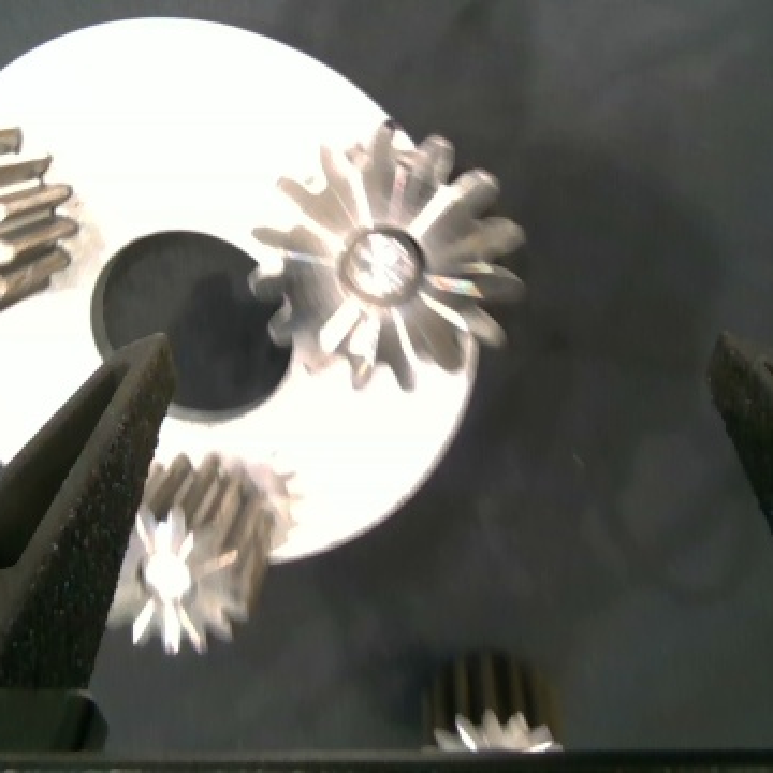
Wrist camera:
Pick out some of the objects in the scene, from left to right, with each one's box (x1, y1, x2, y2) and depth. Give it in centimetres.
1. silver metal gear: [110, 455, 286, 655]; 17.1 cm
2. silver metal gear: [249, 122, 524, 389]; 12.4 cm
3. silver metal gear: [436, 711, 563, 754]; 19.4 cm

